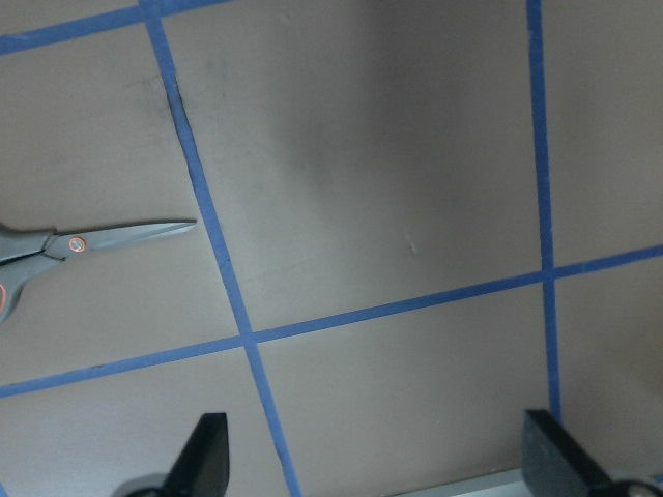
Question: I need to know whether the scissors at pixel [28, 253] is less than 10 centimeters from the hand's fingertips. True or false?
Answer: false

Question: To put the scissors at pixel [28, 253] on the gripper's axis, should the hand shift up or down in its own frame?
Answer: up

